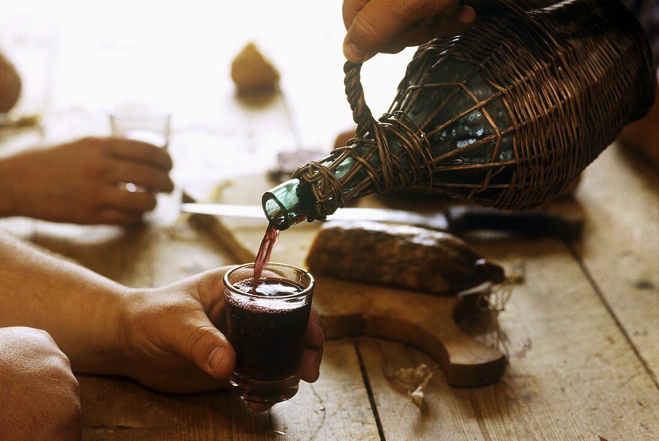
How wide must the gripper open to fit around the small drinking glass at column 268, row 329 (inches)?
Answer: 2.0 in
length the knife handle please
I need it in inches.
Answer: 4.7 in
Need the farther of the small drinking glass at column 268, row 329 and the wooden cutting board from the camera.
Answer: The wooden cutting board
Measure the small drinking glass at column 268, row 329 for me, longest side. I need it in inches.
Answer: 3.6 in
